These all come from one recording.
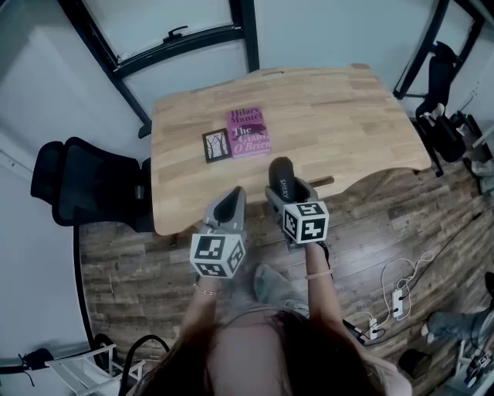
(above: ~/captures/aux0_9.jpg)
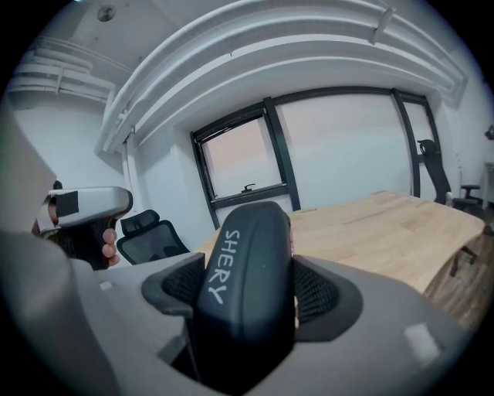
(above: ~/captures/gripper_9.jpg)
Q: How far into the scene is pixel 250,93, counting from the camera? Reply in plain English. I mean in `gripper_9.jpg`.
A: Pixel 250,93 appears at a camera distance of 0.837 m.
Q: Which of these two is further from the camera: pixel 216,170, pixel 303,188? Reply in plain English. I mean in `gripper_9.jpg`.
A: In terms of distance to the camera, between pixel 216,170 and pixel 303,188 the larger belongs to pixel 216,170.
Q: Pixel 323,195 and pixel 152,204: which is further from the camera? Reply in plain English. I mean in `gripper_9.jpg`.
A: Between pixel 323,195 and pixel 152,204, the one lying at greater depth is pixel 152,204.
